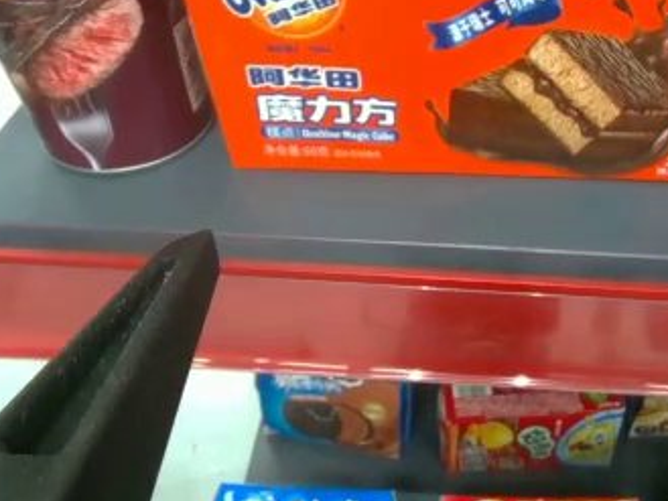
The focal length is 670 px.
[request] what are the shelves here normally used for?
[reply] they're used for holding and displaying products.
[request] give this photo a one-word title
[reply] groceries
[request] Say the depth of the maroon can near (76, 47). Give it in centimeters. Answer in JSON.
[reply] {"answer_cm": 22.9}
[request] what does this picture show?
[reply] a dark gripper finger in front of grey shelves with a red front edge, holding a big orange ovaltine cake box, a maroon can and some smaller colourful packages below.
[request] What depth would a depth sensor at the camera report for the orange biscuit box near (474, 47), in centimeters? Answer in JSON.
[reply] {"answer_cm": 20.4}
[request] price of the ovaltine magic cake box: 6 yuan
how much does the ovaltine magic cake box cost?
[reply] it costs 6 yuan.
